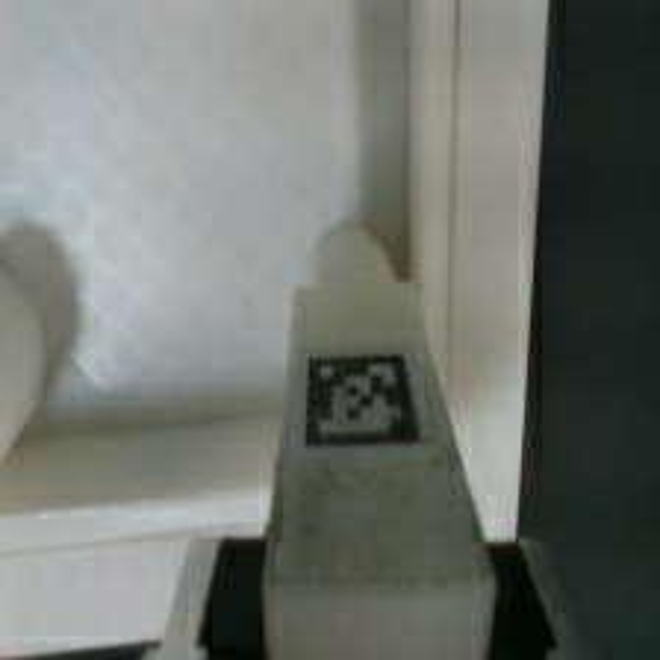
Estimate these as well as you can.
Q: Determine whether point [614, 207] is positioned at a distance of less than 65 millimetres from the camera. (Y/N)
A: N
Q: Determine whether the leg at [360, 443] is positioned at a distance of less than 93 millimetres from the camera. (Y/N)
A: Y
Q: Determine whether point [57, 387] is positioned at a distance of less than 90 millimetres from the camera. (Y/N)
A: N
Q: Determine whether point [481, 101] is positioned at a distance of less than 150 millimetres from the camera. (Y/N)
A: Y
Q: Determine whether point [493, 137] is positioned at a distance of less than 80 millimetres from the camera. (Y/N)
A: N
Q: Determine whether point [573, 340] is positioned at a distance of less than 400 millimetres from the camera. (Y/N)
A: Y
